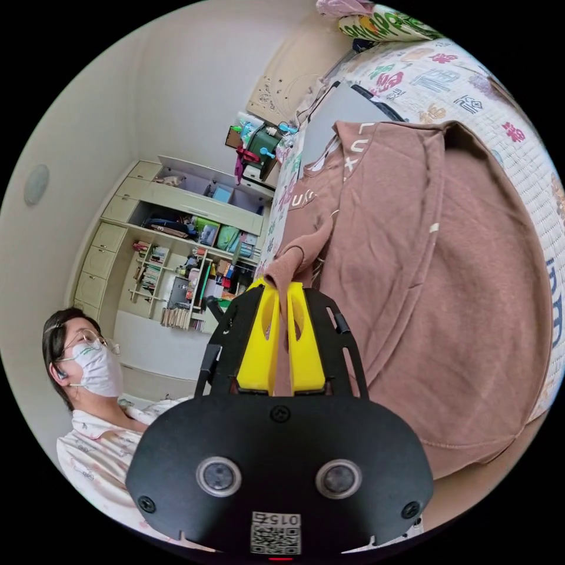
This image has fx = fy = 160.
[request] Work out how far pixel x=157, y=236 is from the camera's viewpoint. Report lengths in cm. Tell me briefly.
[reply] Pixel x=157, y=236 sits about 226 cm away.
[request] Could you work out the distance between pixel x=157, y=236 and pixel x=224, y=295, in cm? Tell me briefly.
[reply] About 159 cm.
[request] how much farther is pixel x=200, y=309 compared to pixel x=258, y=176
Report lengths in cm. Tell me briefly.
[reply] 38 cm behind.
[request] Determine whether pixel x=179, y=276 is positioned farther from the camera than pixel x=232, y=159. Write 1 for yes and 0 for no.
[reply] 1
